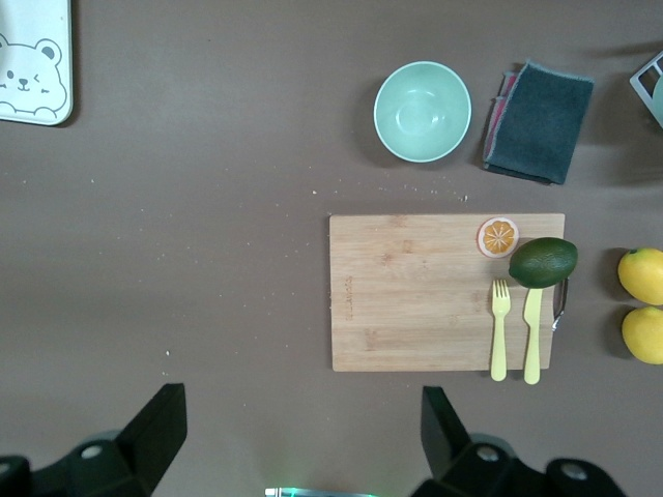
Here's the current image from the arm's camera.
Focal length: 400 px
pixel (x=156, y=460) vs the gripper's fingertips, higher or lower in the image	Lower.
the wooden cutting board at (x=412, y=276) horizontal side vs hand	Right.
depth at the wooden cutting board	23 inches.
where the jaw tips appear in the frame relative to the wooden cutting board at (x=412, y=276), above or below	Below.
